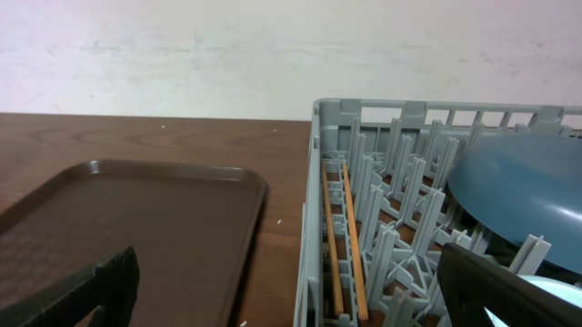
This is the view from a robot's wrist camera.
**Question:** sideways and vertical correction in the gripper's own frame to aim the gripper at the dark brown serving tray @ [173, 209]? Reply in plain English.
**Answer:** It's 14.8 cm left and 13.8 cm down in the gripper's frame.

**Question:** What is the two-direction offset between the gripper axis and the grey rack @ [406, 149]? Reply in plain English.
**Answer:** The sideways and vertical offset from the gripper's axis to the grey rack @ [406, 149] is 14.6 cm right and 6.7 cm down.

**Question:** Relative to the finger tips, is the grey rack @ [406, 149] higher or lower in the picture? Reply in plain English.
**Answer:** In the picture, the grey rack @ [406, 149] appears higher than the finger tips.

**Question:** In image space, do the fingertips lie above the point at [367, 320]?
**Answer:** Yes.

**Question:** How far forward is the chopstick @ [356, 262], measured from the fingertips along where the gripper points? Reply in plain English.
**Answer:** The chopstick @ [356, 262]: 14.4 cm.

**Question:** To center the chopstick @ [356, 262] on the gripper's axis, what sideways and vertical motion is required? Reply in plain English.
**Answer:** To center the chopstick @ [356, 262] on the tool axis, the gripper moves 6.4 cm right and 13.2 cm down.

